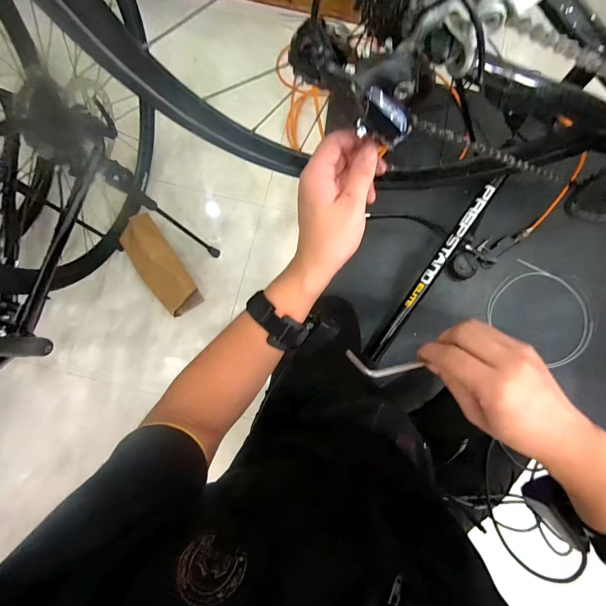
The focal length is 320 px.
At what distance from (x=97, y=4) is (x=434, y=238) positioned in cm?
84.3

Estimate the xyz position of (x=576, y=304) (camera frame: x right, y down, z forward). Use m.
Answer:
(0.785, 0.006, 0.871)

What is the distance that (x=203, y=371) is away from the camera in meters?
0.338

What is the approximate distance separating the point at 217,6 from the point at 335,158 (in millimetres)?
1162

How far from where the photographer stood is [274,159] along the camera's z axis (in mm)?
504

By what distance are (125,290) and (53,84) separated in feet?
1.641

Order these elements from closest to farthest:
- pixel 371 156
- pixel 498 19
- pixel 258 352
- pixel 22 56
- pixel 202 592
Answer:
pixel 202 592 → pixel 498 19 → pixel 371 156 → pixel 258 352 → pixel 22 56

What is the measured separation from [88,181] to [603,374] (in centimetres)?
155.9

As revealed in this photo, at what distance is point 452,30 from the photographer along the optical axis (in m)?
0.211

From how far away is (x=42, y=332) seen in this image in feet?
3.031

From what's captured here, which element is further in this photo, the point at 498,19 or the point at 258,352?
the point at 258,352

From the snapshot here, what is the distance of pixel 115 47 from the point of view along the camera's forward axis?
33.6 cm

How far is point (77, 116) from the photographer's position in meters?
0.636

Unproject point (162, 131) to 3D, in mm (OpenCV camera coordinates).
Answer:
(-405, -499, 992)

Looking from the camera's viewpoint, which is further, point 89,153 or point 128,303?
point 128,303

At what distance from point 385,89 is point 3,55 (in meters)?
0.661

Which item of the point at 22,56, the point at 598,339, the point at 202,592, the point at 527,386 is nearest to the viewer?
the point at 202,592

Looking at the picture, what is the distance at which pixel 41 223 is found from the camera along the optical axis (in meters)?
0.900

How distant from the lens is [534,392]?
0.765 feet

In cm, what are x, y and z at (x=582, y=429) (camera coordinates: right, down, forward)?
(22.1, 10.0, 23.5)

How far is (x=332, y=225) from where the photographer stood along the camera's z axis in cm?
28.7

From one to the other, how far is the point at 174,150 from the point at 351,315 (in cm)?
73.0

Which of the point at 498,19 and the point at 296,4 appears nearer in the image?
the point at 498,19
